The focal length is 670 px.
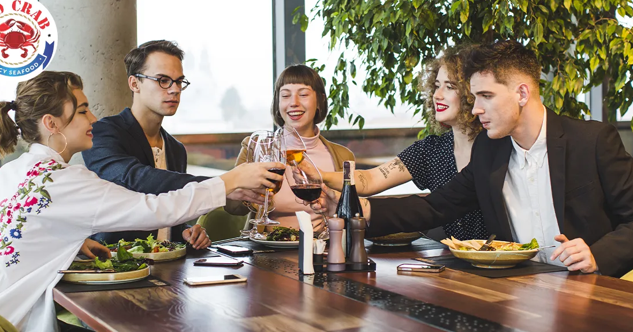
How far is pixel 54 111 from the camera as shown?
228 cm

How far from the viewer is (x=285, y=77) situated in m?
3.57

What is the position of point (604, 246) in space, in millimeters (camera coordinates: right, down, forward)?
(909, 253, 2131)

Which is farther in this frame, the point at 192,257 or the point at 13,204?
the point at 192,257

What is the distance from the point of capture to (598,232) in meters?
2.40

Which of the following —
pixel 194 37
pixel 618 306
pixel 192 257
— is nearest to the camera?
pixel 618 306

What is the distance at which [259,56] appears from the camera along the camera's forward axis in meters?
4.83

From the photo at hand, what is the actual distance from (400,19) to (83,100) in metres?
1.71

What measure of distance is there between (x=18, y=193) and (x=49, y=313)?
37 cm

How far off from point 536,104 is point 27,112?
182 centimetres

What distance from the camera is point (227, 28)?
15.5 ft

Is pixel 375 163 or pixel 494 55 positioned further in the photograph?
pixel 375 163

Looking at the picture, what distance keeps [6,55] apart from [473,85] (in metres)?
2.92

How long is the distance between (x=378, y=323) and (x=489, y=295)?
0.41 m

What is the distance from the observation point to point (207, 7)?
465 centimetres

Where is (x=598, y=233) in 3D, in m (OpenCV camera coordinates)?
(1.00, 0.24, 2.40)

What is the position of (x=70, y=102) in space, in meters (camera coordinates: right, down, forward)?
(-0.86, -0.22, 2.32)

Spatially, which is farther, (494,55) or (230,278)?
(494,55)

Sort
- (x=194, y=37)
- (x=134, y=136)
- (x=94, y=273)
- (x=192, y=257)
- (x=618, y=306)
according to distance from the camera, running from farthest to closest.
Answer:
(x=194, y=37) > (x=134, y=136) > (x=192, y=257) > (x=94, y=273) > (x=618, y=306)

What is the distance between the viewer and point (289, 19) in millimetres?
4748

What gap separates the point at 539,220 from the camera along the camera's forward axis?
252 cm

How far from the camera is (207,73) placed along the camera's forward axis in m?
4.69

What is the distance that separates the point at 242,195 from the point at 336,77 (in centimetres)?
215
